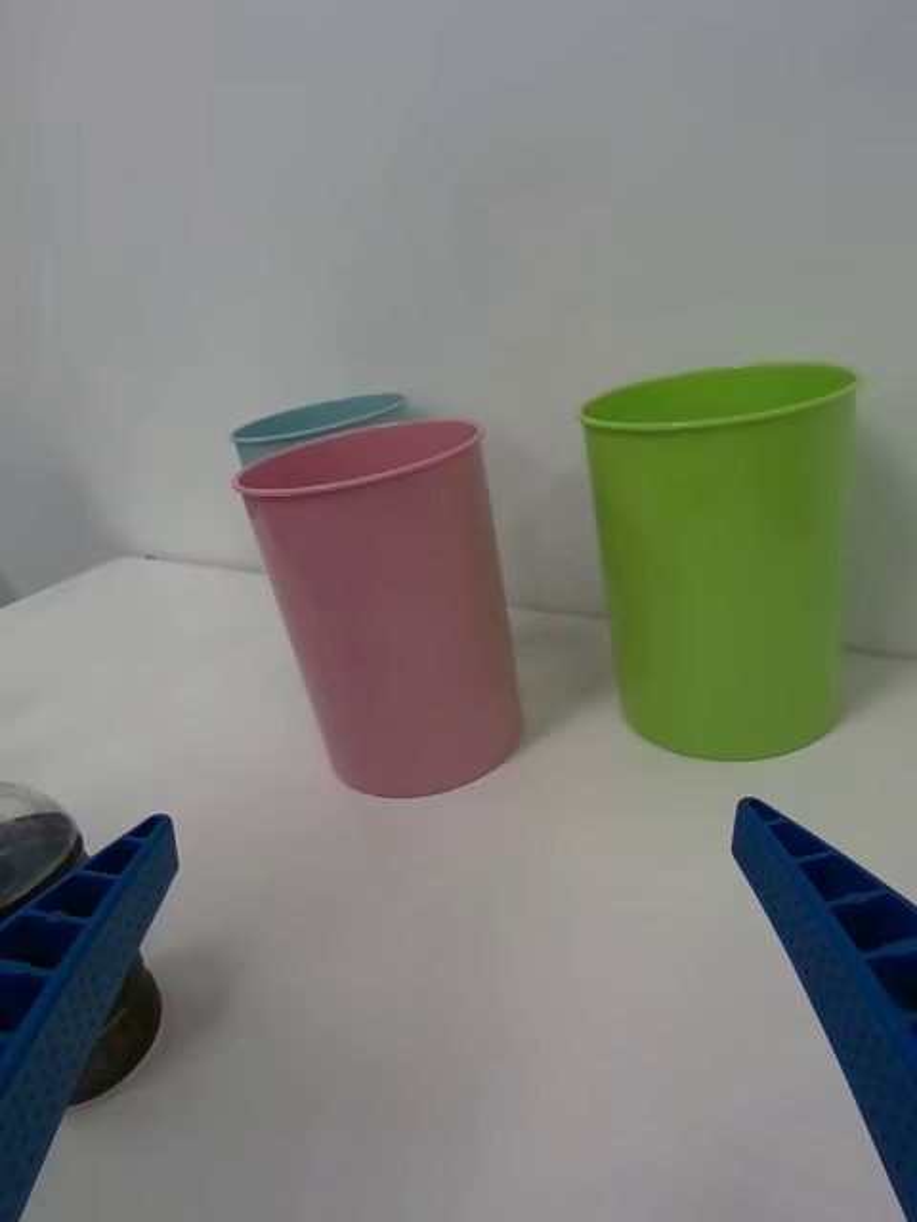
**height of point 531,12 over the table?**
About 46.6cm.

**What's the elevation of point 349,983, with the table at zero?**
About 0.0cm.

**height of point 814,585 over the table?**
About 11.1cm.

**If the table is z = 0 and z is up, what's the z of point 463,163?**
About 39.1cm.

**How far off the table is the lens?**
About 31.2cm.

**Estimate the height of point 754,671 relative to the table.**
About 6.5cm.

